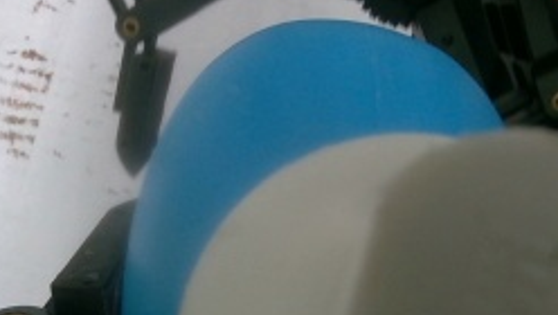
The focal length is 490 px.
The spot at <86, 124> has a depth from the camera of 12.8 inches.
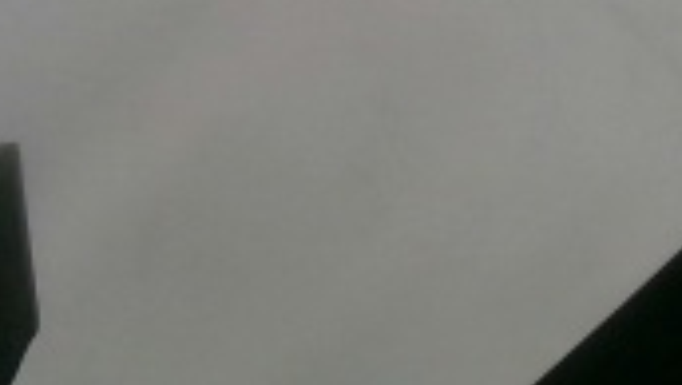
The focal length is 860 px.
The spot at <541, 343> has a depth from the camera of 11.0 inches.
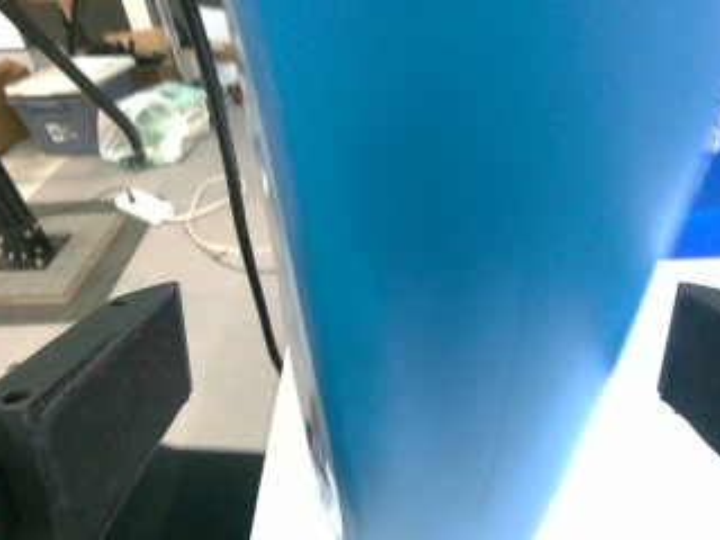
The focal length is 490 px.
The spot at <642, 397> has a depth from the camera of 10.4 inches.
